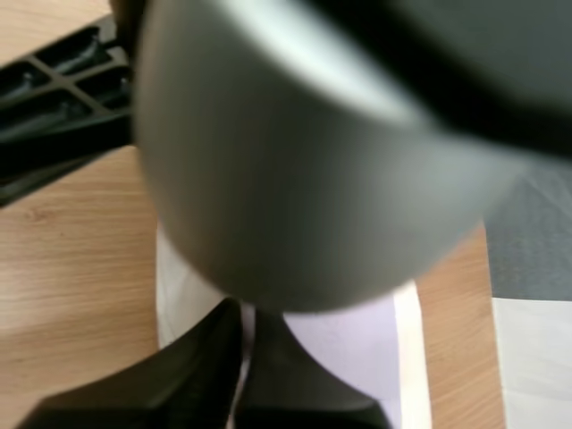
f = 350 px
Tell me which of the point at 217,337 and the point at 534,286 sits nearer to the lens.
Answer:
the point at 217,337
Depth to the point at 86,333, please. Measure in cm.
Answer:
about 15.4 centimetres
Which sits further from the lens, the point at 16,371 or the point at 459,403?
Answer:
the point at 459,403
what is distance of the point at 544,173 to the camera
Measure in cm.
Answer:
about 27.5 centimetres
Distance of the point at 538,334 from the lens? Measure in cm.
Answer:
about 28.2 centimetres
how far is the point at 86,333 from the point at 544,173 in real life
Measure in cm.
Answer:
about 33.2 centimetres
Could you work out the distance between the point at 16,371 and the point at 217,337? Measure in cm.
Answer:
about 11.4 centimetres
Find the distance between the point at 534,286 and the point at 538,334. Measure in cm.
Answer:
about 4.0 centimetres
